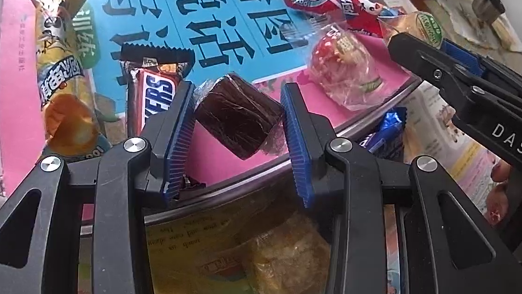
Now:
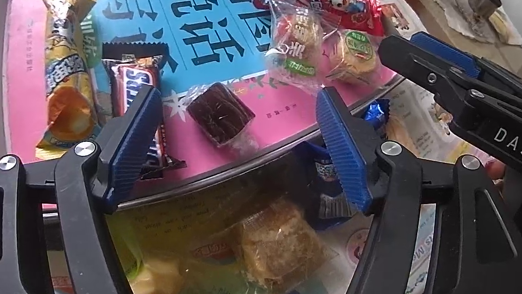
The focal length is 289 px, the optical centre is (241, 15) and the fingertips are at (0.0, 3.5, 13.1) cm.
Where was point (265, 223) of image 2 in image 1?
[280, 239]
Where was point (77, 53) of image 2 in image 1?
[72, 54]
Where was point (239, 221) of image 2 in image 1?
[253, 237]
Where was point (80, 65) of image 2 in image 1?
[76, 68]
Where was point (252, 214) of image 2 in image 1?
[266, 230]
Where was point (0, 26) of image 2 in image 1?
out of view
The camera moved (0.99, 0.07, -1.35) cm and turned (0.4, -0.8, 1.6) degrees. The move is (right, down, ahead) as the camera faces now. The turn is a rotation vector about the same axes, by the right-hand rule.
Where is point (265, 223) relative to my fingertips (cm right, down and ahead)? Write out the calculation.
In image 1: (280, 239)
Lens distortion: too large to triangulate
Depth ≈ 11.1 cm
Right of the camera ≈ 1.1 cm
Down from the camera ≈ 9.8 cm
From the fingertips = (right, down, depth) − fingertips = (1.1, 9.8, 11.1) − (0.0, 3.5, 13.1) = (1.1, 6.3, -2.0) cm
Between the fingers? no
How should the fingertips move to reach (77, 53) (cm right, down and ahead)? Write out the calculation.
In image 1: (72, 54)
Lens distortion: too large to triangulate
Depth ≈ 14.1 cm
Right of the camera ≈ -9.1 cm
Down from the camera ≈ 2.1 cm
From the fingertips = (right, down, depth) − fingertips = (-9.1, 2.1, 14.1) − (0.0, 3.5, 13.1) = (-9.1, -1.4, 1.0) cm
Between the fingers? no
